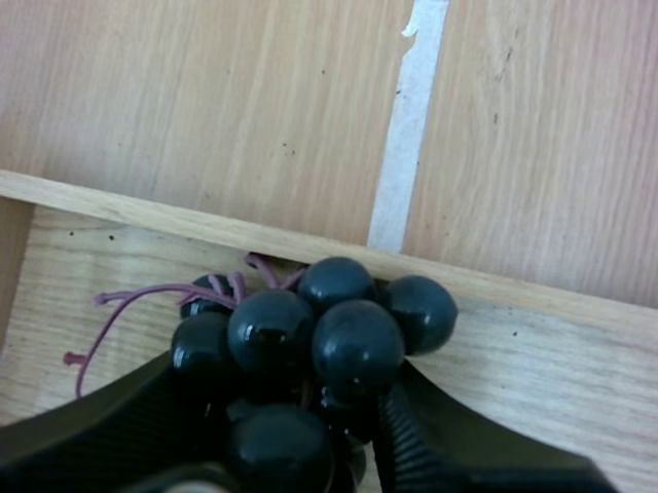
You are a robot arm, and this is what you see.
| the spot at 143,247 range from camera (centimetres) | 13.6 |
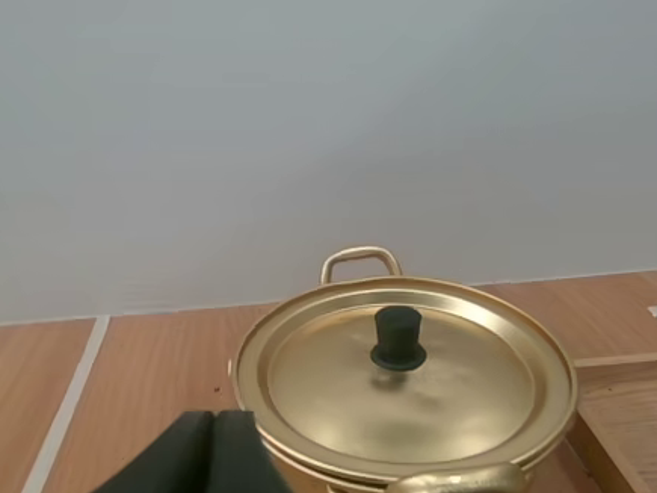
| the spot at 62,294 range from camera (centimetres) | 49.0 |
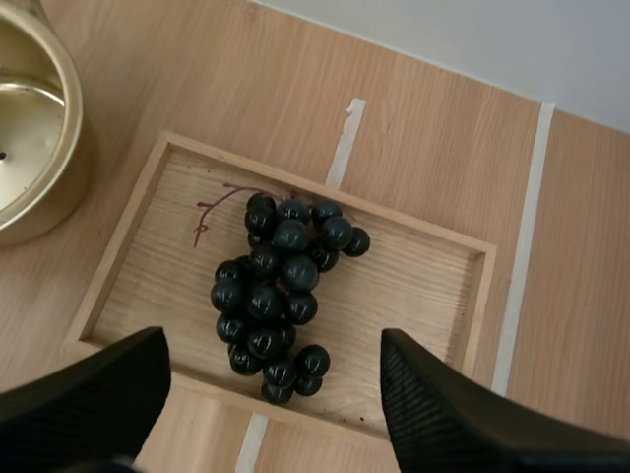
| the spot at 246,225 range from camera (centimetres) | 24.9 |
